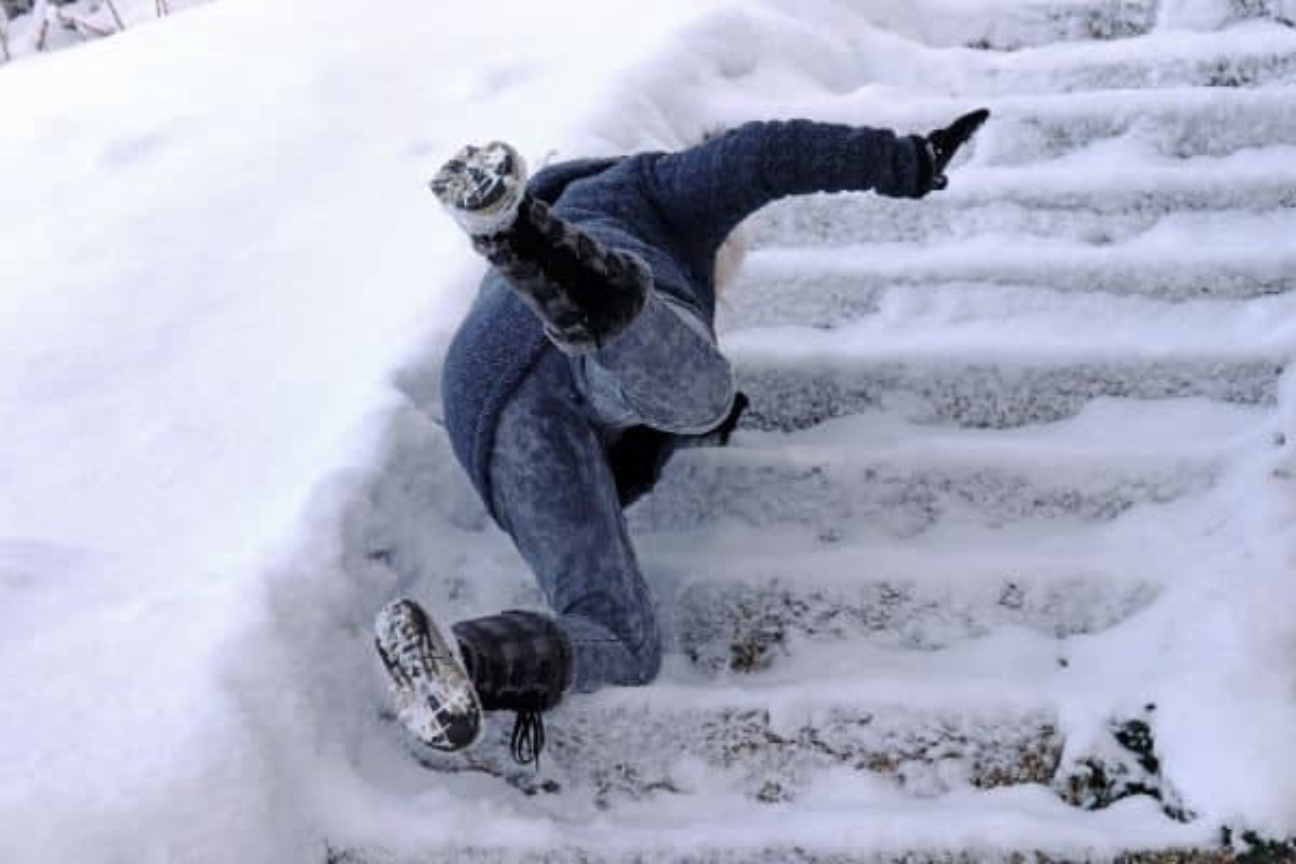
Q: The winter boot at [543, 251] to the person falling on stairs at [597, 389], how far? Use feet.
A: Around 1.1 ft
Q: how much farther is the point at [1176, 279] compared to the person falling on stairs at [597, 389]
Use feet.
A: Around 1.9 ft
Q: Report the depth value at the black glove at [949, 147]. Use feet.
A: Around 10.1 ft
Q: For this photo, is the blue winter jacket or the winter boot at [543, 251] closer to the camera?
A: The winter boot
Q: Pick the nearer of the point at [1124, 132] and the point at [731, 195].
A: The point at [731, 195]
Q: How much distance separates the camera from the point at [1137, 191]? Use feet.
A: Around 11.7 ft
